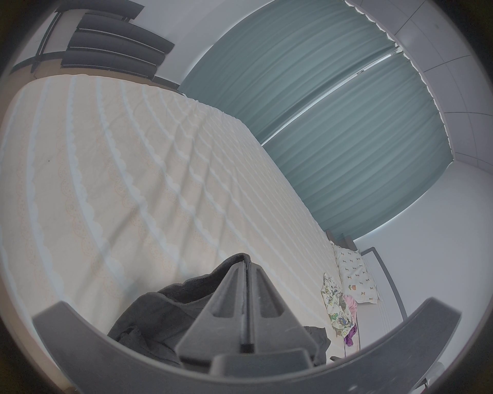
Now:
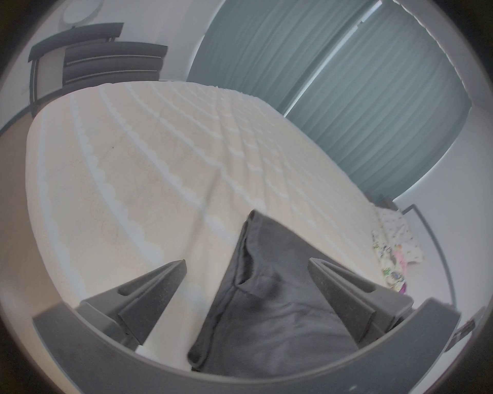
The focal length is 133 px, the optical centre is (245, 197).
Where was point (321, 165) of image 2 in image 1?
[282, 202]
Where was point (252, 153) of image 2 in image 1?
[193, 186]
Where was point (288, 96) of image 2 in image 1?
[271, 126]
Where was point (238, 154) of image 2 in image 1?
[173, 187]
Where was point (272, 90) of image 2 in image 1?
[258, 116]
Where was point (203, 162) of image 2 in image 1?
[125, 193]
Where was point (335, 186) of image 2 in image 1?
[291, 227]
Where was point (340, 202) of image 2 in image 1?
[292, 245]
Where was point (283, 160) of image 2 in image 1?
[233, 196]
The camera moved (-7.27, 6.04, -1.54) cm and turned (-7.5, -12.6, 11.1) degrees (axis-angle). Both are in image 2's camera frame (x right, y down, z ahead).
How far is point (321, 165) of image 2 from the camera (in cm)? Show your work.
Match in image 1: (282, 202)
Lens distortion: too large to triangulate
Estimated depth ≈ 65.8 cm
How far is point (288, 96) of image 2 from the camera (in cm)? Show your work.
Match in image 1: (271, 126)
Lens distortion: too large to triangulate
Estimated depth ≈ 121.7 cm
